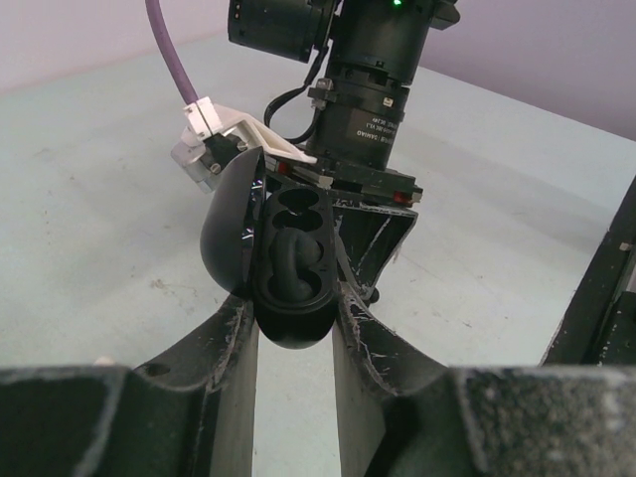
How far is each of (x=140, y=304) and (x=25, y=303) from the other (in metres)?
0.088

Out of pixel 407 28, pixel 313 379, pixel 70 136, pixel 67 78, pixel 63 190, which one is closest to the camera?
pixel 407 28

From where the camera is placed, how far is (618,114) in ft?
2.116

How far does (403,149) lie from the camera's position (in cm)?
54.1

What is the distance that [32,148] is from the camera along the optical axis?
18.85 inches

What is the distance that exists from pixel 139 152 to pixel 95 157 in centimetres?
4.7

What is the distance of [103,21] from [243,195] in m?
0.663

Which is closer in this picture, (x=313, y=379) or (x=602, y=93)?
(x=313, y=379)

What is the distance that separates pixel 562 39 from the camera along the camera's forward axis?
0.641 meters

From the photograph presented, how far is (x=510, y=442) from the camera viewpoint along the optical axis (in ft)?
0.104

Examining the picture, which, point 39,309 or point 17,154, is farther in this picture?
point 17,154

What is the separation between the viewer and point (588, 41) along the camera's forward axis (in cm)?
62.3

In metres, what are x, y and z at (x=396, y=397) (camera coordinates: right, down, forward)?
(0.008, 0.017, 0.045)

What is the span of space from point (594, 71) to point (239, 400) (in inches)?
29.50

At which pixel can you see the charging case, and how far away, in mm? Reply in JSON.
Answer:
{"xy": [279, 268], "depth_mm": 119}

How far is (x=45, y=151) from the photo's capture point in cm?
47.6

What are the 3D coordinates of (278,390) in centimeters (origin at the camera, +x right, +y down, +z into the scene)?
(-2.7, 10.4, 29.2)

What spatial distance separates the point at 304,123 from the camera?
0.567m
